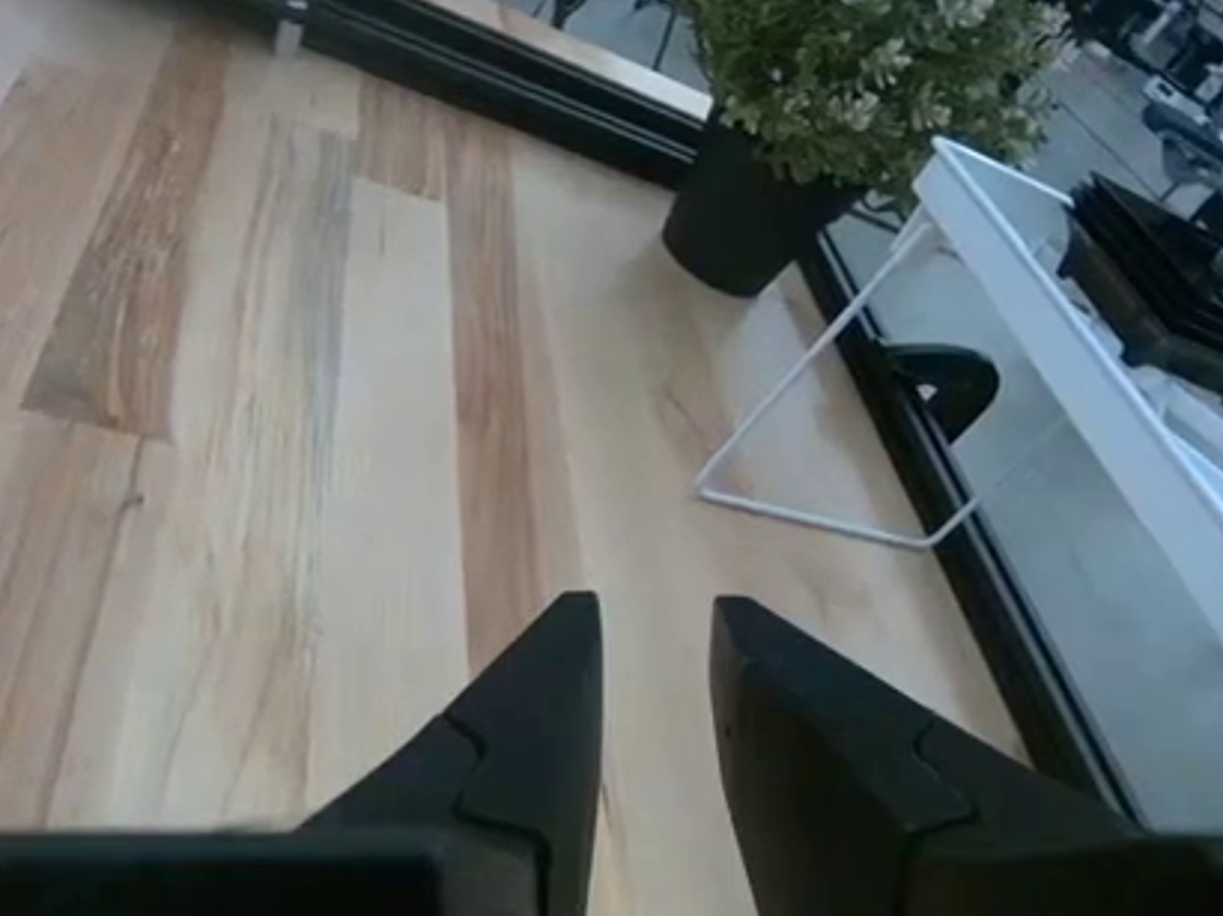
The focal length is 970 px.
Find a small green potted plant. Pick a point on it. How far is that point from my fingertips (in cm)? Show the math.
Where the fingertips would meet: at (648, 630), depth ≈ 10.9 cm
Small green potted plant: at (878, 31), depth ≈ 37.9 cm
Ahead = object depth − fingertip depth = 37.9 − 10.9 = 27.0 cm
Right of the fingertips ≈ 11.7 cm
Down from the fingertips ≈ -18.9 cm
Total distance = √(ahead² + right² + down²) = √(27.0² + 11.7² + (-18.9)²) = 35.0 cm
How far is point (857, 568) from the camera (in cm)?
38.5
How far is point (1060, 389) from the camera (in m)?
0.230
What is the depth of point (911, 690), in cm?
34.5
